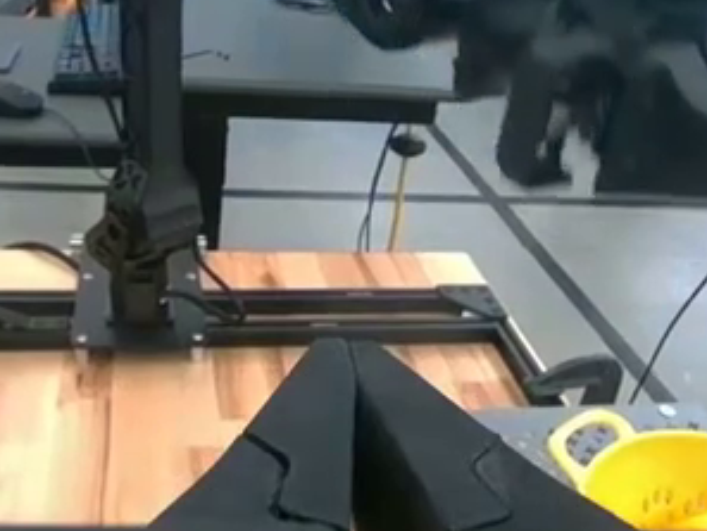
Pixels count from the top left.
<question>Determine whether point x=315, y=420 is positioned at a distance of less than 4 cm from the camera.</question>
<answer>Nope</answer>
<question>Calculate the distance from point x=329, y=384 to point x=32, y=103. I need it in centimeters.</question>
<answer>106.0 cm</answer>
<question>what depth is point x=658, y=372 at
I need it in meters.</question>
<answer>2.380 m</answer>
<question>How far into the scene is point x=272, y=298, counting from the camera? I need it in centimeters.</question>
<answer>81.5 cm</answer>
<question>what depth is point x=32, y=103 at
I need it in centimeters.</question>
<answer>102.3 cm</answer>
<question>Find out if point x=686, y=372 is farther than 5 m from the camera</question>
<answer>Nope</answer>
